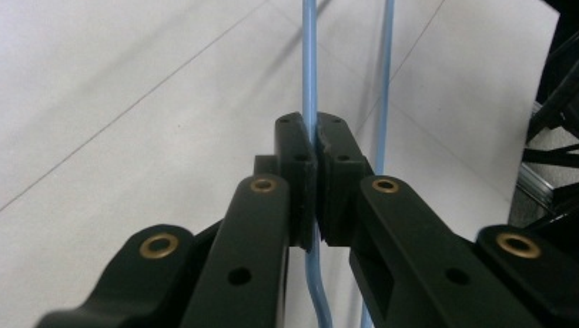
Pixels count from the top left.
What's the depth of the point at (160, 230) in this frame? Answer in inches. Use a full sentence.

The point at (160, 230) sits 2.6 in from the camera.

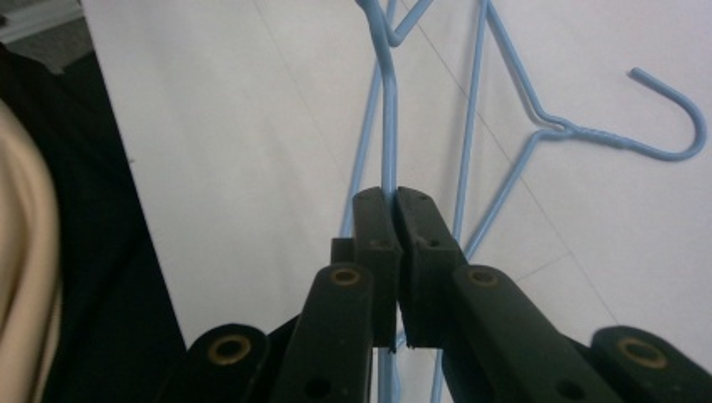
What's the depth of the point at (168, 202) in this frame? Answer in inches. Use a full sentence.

The point at (168, 202) sits 8.0 in from the camera.

